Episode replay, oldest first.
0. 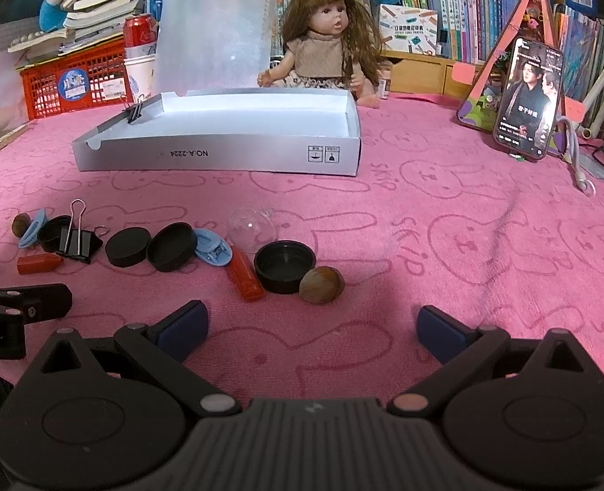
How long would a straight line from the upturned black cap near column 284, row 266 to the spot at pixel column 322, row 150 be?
5.0 in
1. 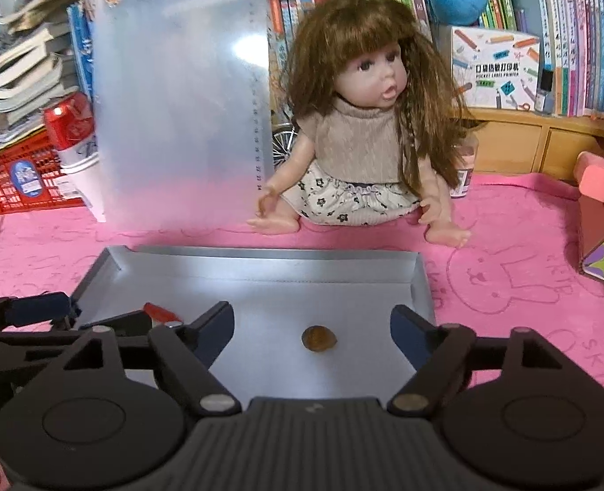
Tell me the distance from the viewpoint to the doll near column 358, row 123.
11.3 in
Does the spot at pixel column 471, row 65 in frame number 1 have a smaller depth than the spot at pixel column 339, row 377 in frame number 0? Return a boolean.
false
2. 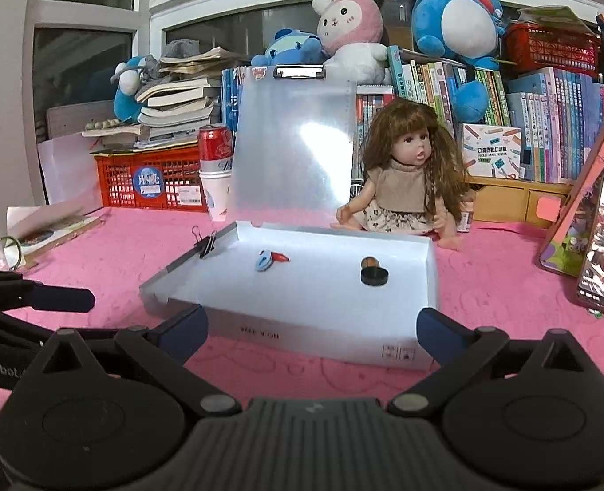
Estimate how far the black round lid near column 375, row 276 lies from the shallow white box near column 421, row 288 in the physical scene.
2.3 in
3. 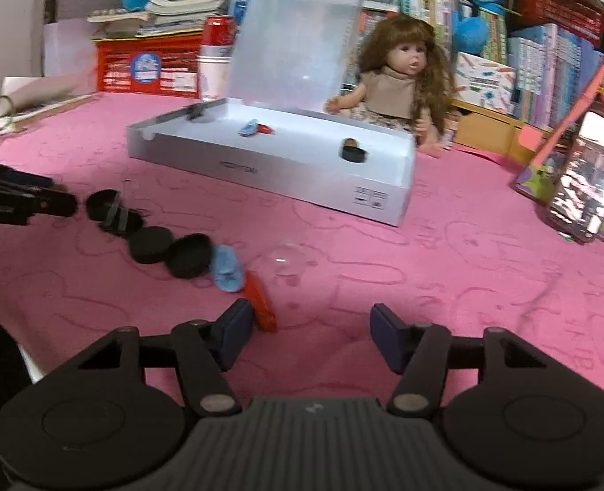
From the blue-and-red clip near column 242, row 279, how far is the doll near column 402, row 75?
18.4 in
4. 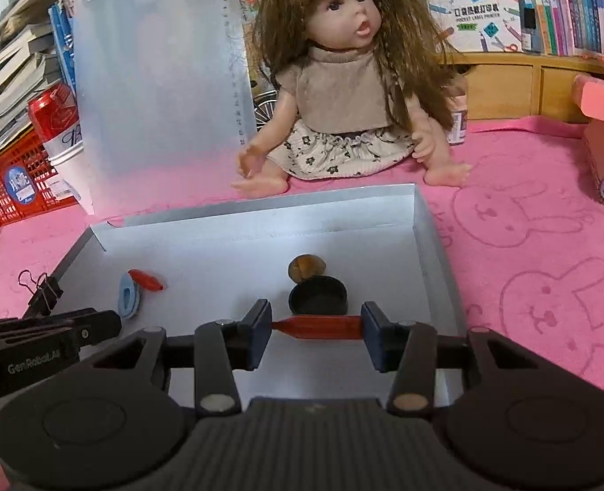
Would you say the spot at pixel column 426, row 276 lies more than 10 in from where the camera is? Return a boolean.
false
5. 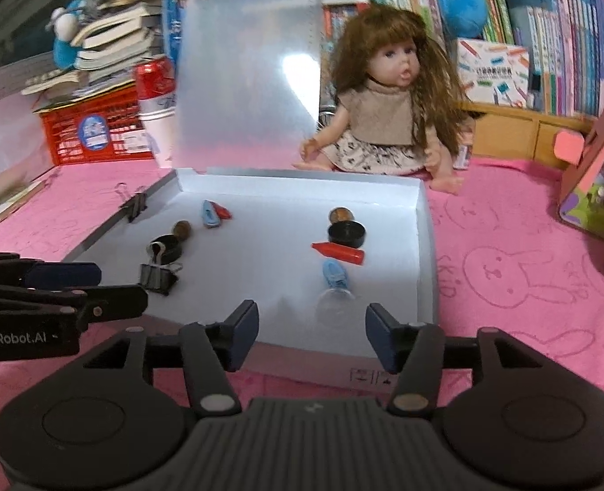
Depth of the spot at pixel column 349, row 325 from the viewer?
8.7 in
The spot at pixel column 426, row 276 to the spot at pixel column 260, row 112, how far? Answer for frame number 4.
9.4 in
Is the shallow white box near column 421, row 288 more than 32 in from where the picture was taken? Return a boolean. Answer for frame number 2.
false
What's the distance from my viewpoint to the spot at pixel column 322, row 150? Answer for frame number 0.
10.7 in
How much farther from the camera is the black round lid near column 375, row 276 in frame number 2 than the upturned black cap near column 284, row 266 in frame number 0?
8.0 in
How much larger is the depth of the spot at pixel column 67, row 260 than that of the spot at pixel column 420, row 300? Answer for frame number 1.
4.6 in
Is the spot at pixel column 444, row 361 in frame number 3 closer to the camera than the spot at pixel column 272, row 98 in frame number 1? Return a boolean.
true
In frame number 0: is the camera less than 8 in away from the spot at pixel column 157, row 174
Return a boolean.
false
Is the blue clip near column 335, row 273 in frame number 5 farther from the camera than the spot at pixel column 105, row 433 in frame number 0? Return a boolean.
true
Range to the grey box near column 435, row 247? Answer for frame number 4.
7.0 in
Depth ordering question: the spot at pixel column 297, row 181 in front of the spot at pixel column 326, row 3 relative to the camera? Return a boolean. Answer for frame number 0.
true
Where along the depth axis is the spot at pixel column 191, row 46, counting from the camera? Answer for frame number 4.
11.8 in
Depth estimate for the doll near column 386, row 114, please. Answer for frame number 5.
15.3 in
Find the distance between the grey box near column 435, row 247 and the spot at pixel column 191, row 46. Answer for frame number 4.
12.6 in
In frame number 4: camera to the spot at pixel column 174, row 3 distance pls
11.1 in
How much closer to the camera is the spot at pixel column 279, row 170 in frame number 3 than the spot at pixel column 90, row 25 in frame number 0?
7.8 in
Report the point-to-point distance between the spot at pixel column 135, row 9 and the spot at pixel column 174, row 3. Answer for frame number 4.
2.2 in
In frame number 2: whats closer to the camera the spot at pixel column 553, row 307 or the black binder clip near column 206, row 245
the spot at pixel column 553, row 307
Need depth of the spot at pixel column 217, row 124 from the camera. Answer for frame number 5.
18.1 in
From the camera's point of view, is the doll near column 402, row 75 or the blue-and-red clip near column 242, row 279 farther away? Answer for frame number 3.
the doll
